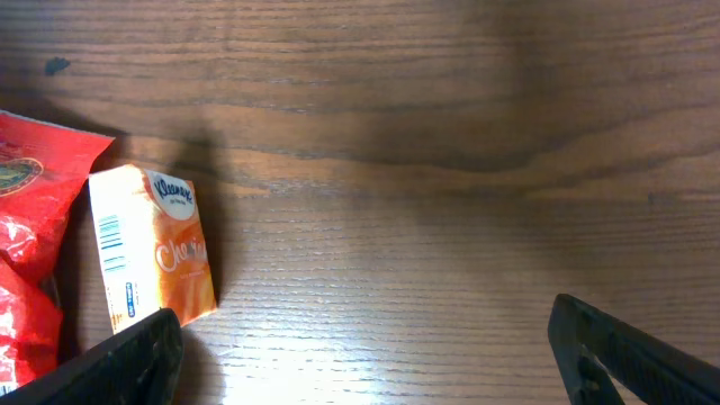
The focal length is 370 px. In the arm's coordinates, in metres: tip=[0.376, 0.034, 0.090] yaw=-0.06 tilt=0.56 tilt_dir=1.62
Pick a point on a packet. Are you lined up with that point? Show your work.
Packet: pixel (146, 217)
Going straight down, the gripper lands at: (370, 291)
Error right in the picture: about -0.093 m
Error up in the picture: about 0.034 m
Picture right, in the arm's axes = (cos(yaw), sin(yaw)) = (cos(-0.06), sin(-0.06)) = (0.998, -0.060)
Picture up, in the arm's axes = (-sin(yaw), cos(yaw)) = (0.060, 0.998)
Move = error right * picture right + error up * picture up = -0.093 * (0.998, -0.060) + 0.034 * (0.060, 0.998) = (-0.091, 0.040) m
Goal = tip + move = (0.376, 0.034) + (-0.091, 0.040) = (0.285, 0.074) m
Length of the move = sqrt((-0.091)^2 + 0.040^2) = 0.099 m
Lined up (within 0.02 m)? 0.099 >= 0.02, so no
